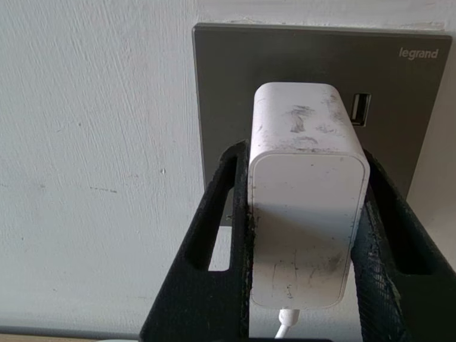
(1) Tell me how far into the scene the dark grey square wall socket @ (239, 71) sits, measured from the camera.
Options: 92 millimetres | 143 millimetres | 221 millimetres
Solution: 143 millimetres
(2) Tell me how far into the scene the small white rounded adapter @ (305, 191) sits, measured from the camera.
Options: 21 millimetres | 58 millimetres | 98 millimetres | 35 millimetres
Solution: 98 millimetres
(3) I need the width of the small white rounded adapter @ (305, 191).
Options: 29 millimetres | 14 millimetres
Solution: 29 millimetres
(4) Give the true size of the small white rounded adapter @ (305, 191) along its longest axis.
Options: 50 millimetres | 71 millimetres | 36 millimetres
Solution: 71 millimetres
